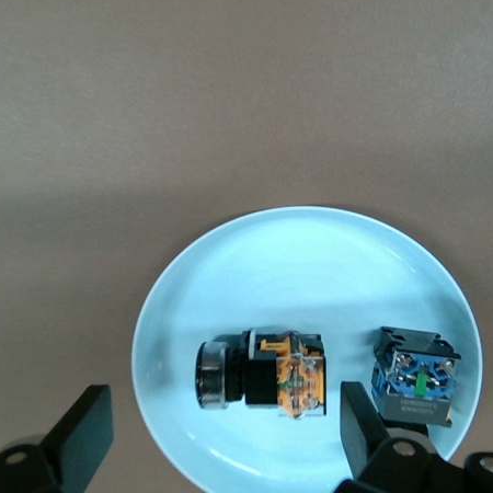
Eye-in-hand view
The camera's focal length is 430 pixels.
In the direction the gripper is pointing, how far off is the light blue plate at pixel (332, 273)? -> 65 millimetres.
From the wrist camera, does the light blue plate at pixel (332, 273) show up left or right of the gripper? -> Right.
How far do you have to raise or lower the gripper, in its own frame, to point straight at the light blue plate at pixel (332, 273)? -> Up 36 millimetres.
